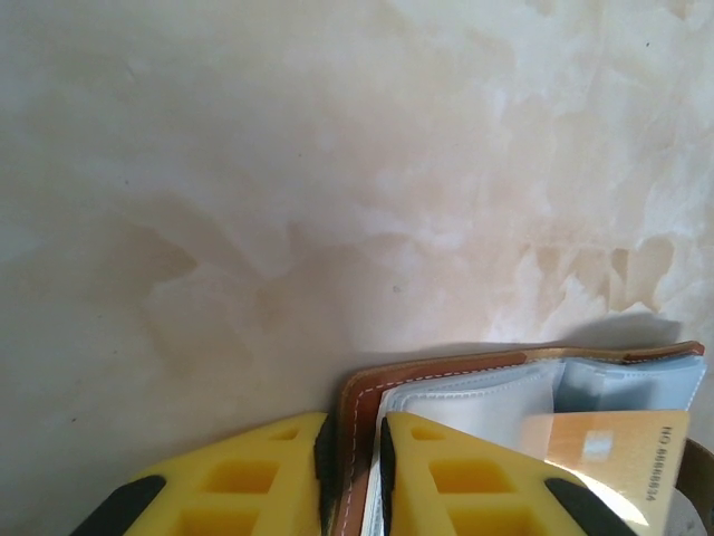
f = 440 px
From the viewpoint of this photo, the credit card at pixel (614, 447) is 0.125 meters away.
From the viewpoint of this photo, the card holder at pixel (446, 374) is 0.101 meters away.
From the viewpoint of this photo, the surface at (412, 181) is 0.087 meters away.
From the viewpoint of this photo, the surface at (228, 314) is 0.074 meters away.
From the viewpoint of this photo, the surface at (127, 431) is 0.071 meters away.
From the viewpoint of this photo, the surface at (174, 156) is 0.064 meters away.
